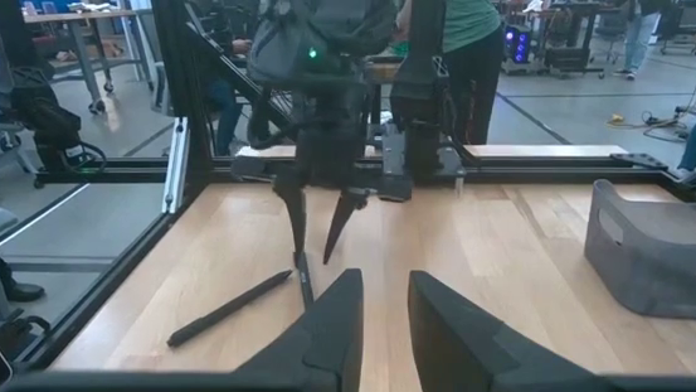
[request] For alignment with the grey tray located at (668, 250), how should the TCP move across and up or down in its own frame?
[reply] Right: 10.1 inches, then down: 3.3 inches.
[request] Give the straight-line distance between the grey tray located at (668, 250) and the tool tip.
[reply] ~13.5 inches.
